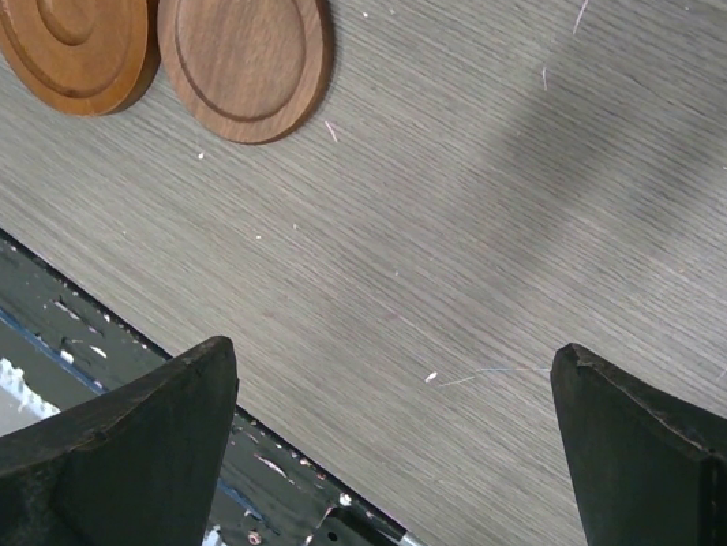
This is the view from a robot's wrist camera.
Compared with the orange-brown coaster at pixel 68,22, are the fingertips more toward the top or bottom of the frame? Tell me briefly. The fingertips are nearer the bottom of the frame than the orange-brown coaster at pixel 68,22.
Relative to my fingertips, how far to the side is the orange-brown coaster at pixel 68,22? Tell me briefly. Best guess: 165 mm to the left.
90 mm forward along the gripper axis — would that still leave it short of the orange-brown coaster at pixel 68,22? Yes.
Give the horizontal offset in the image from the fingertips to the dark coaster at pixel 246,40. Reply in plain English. 66 mm to the left to line up with the dark coaster at pixel 246,40.
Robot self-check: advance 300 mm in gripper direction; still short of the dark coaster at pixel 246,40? No.
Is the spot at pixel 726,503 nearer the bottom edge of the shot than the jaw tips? Yes.
